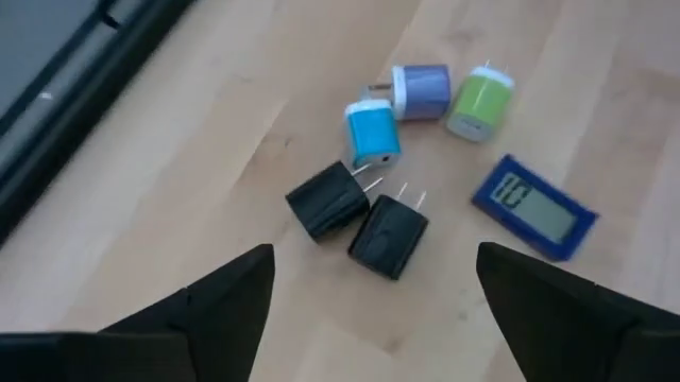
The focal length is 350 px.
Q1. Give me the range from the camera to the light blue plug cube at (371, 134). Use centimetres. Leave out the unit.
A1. 20.0

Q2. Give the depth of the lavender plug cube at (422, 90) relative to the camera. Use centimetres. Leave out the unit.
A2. 20.7

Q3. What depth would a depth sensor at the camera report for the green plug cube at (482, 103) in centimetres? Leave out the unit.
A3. 20.2

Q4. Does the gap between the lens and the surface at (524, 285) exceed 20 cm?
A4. no

